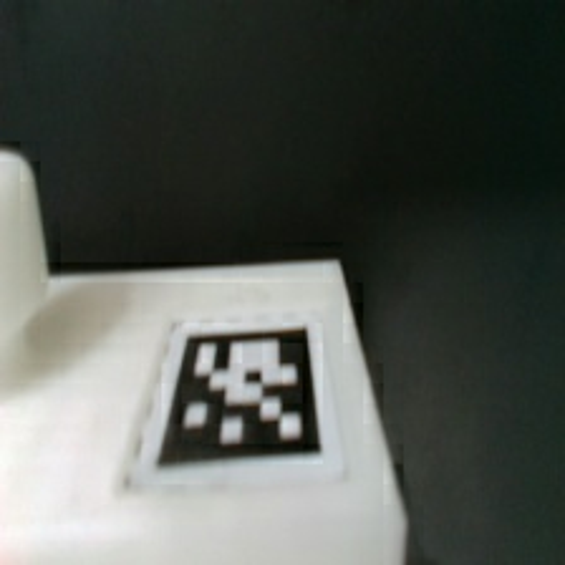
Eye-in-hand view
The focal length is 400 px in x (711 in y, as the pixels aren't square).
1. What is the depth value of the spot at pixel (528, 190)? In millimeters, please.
approx. 92 mm
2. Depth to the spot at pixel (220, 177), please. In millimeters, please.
approx. 89 mm
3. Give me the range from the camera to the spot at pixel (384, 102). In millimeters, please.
approx. 87 mm
